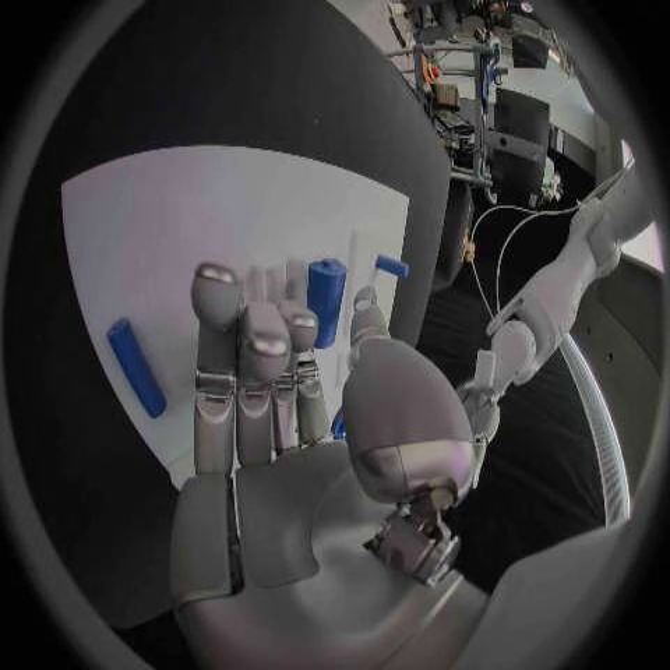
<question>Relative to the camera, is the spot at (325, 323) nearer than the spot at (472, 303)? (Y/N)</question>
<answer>Y</answer>
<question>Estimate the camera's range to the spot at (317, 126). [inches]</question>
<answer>I'd say 4.5 inches.</answer>
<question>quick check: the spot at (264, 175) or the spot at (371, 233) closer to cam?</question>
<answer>The spot at (264, 175) sits closer.</answer>
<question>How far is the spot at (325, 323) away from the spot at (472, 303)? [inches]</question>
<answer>109.2 inches</answer>
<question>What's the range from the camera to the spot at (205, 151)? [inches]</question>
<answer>Around 2.8 inches.</answer>
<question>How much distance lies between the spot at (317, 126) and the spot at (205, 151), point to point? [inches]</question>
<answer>About 3.6 inches, straight-line.</answer>
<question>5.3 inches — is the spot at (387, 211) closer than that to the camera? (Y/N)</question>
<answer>N</answer>
